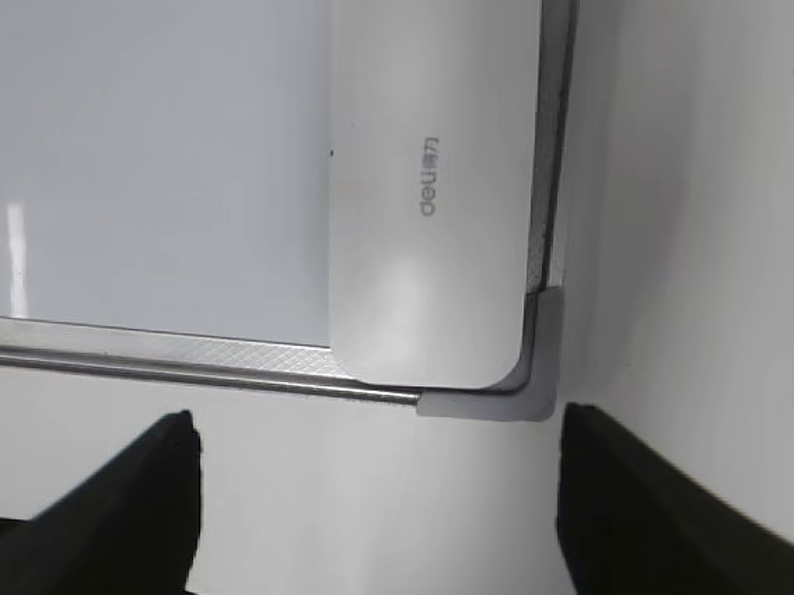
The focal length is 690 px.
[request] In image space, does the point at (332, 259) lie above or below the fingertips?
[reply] Above
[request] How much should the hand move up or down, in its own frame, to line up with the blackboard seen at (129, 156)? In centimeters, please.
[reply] Up: 2.0 centimeters
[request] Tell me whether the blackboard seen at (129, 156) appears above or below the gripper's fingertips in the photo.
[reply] Above
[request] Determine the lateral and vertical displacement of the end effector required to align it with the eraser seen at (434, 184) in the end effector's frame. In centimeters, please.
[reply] Right: 2.1 centimeters; up: 2.0 centimeters
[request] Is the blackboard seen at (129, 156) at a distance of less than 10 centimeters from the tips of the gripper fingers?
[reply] No
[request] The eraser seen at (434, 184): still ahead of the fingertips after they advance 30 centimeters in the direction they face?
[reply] No
